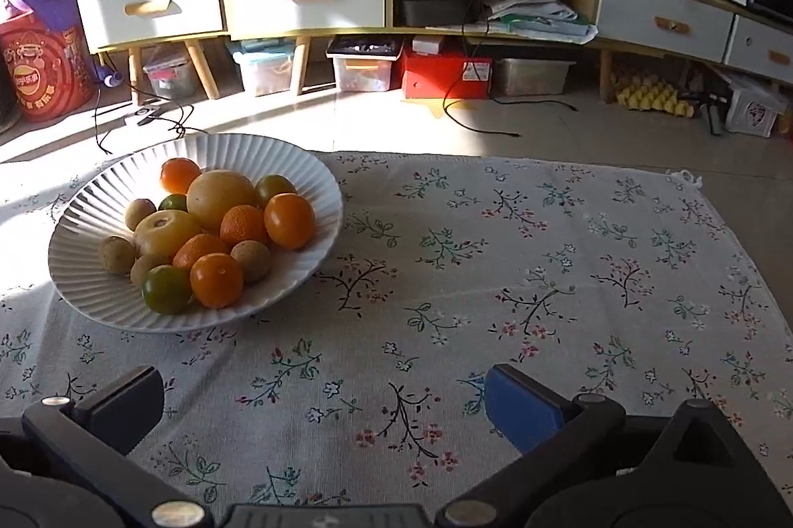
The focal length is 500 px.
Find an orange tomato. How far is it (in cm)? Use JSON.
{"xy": [288, 215], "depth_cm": 30.3}
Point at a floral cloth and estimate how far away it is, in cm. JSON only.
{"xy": [607, 281], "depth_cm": 31.4}
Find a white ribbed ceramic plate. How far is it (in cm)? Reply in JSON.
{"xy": [107, 299], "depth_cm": 28.6}
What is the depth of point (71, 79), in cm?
125.2
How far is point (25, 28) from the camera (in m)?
1.089
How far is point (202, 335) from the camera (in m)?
0.302
